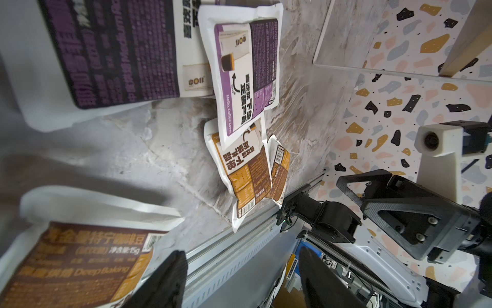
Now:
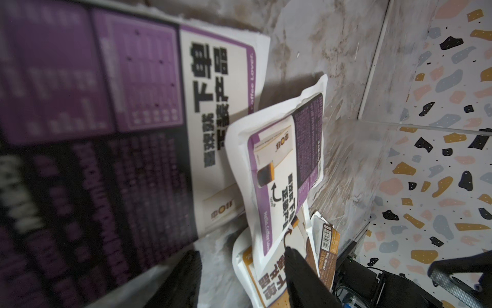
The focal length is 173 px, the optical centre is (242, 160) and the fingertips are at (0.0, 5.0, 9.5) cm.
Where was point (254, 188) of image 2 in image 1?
[219, 71]
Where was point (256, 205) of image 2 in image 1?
[221, 87]
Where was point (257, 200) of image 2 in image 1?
[221, 82]
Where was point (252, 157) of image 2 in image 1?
[217, 43]
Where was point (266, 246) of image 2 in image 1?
[228, 127]
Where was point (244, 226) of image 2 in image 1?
[213, 115]
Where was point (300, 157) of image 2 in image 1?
[256, 65]
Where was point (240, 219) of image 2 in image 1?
[211, 107]
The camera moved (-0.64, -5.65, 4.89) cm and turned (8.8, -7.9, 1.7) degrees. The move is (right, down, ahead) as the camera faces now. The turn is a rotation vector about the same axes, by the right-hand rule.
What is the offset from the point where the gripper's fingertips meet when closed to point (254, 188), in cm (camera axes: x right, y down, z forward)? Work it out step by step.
In image 1: (219, 71)
Lens distortion: small, but non-square pixels can throw off triangulation
Depth ≈ 9.1 cm
Right of the camera = (x − centre x) × depth ÷ focal length = (254 − 242) × 9.1 ÷ 173 = 0.6 cm
Down from the camera = (y − centre y) × depth ÷ focal length = (188 − 160) × 9.1 ÷ 173 = 1.5 cm
From the fingertips = (right, down, depth) − fingertips = (0.6, 1.5, 9.1) − (0.0, 5.0, 9.5) = (0.6, -3.5, -0.4) cm
If I closed now, would that point be between the fingertips? no
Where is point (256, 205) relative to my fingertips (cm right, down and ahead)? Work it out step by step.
In image 1: (221, 87)
Lens distortion: small, but non-square pixels can throw off triangulation
Depth ≈ 9.6 cm
Right of the camera = (x − centre x) × depth ÷ focal length = (256 − 242) × 9.6 ÷ 173 = 0.8 cm
Down from the camera = (y − centre y) × depth ÷ focal length = (205 − 160) × 9.6 ÷ 173 = 2.5 cm
From the fingertips = (right, down, depth) − fingertips = (0.8, 2.5, 9.6) − (0.0, 5.0, 9.5) = (0.8, -2.5, 0.1) cm
If I closed now, would that point be between the fingertips? no
